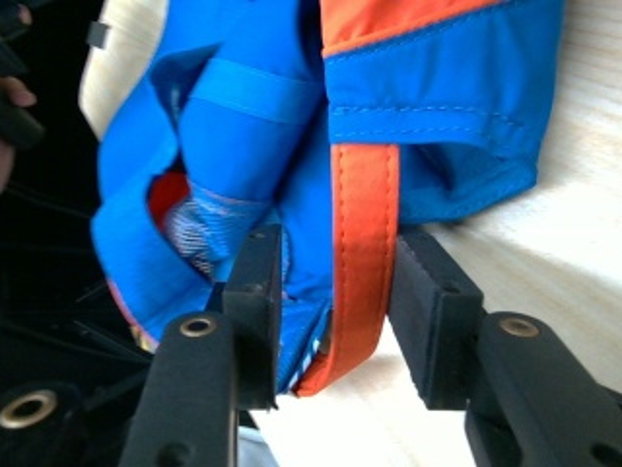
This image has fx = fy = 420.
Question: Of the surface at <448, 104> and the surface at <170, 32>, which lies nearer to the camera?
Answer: the surface at <448, 104>

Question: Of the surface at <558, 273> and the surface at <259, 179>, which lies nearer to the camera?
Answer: the surface at <558, 273>

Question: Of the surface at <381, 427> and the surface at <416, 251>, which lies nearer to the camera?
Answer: the surface at <416, 251>

